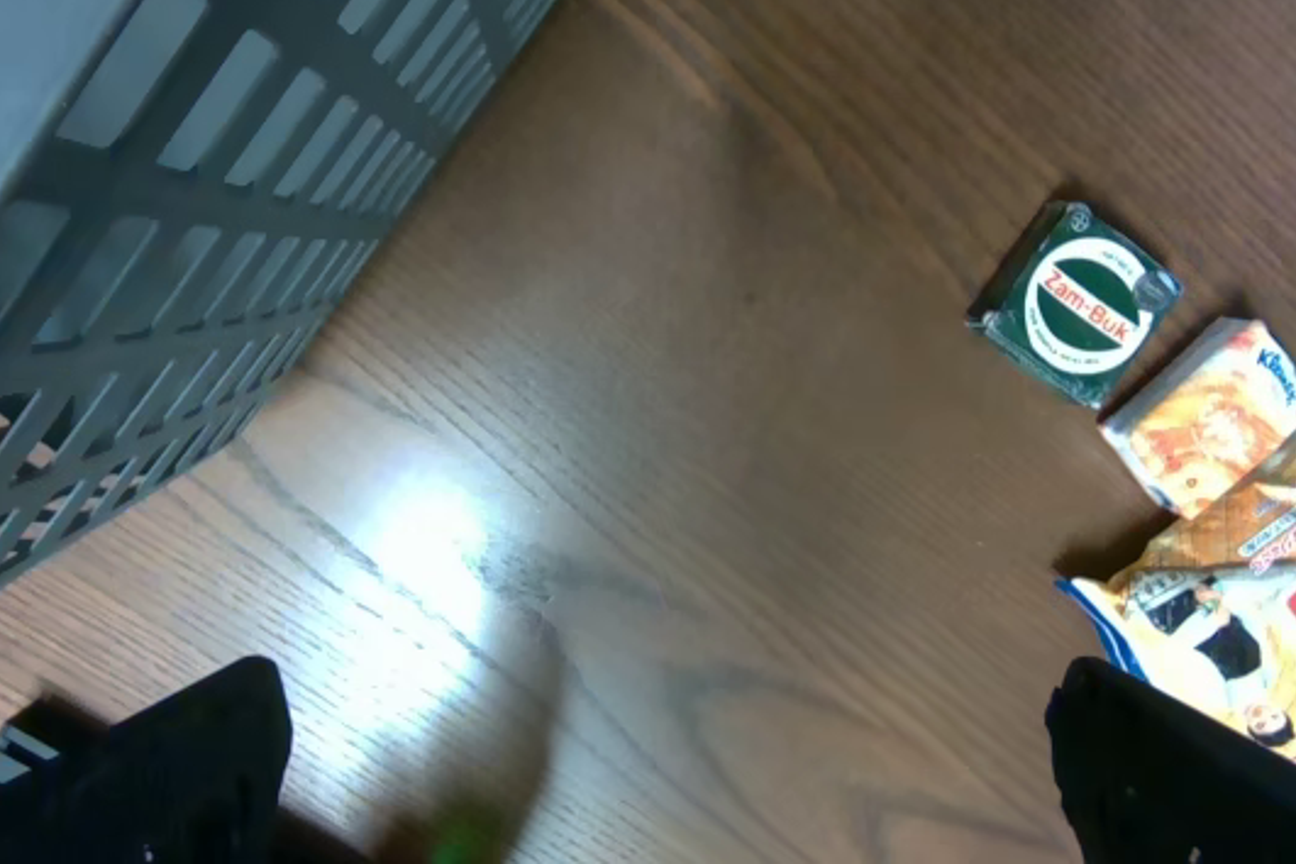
[request] Looking at the dark green box at pixel (1077, 298), how wide is it?
[reply] 6.6 centimeters
